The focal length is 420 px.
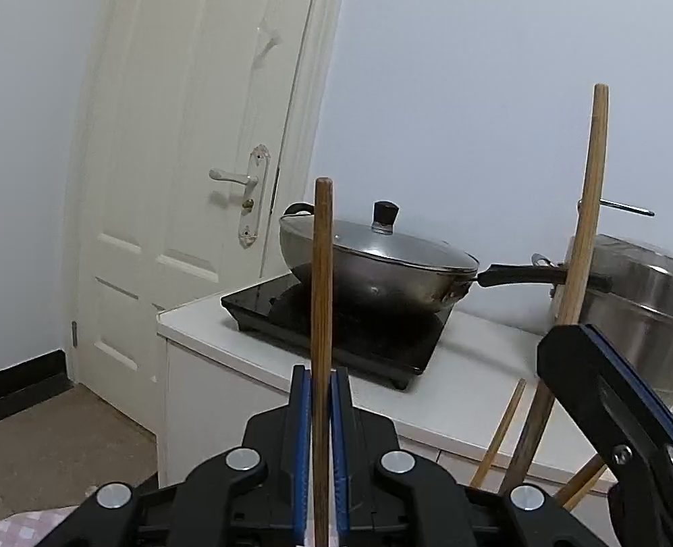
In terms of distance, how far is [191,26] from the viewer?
0.994m

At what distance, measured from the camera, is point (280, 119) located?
3.069 feet

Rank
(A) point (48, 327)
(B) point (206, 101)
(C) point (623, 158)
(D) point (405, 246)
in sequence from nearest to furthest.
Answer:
1. (D) point (405, 246)
2. (C) point (623, 158)
3. (B) point (206, 101)
4. (A) point (48, 327)

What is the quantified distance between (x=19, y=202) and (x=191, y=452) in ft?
3.826

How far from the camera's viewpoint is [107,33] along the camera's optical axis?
1.117m

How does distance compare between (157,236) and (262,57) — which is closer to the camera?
(262,57)

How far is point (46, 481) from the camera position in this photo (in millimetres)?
929

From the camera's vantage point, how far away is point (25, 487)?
2.855ft

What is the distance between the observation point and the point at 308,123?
91.1cm

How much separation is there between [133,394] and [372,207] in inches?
42.10

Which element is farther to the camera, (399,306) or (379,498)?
(399,306)

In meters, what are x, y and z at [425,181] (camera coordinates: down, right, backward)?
(-0.190, 0.186, -0.846)

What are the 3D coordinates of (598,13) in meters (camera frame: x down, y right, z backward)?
(-0.554, 0.566, -0.634)

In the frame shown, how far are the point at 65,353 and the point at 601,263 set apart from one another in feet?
5.809

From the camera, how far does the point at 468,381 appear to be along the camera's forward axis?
540mm

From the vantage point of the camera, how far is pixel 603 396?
0.081 metres

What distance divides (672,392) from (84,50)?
183.7 centimetres

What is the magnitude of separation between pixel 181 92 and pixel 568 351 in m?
1.182

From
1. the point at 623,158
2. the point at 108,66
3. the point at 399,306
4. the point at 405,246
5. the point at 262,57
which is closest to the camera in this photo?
the point at 399,306

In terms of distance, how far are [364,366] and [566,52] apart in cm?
74.7

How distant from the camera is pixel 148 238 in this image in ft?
3.798

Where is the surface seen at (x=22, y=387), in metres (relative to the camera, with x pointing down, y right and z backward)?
(0.447, -1.219, -1.250)
